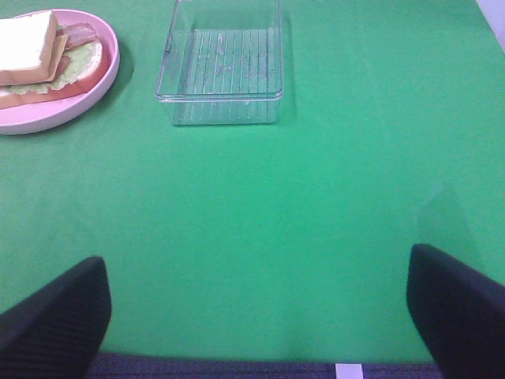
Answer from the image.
**Question:** How big is the sideways gap from the hand to the pink plate at (x=41, y=116), and which way?
**Answer:** Left: 23.1 centimetres

**Question:** Measured only along the gripper's pointing direction, how far away from the fingertips is the pink plate at (x=41, y=116)?
**Answer:** 34.7 centimetres

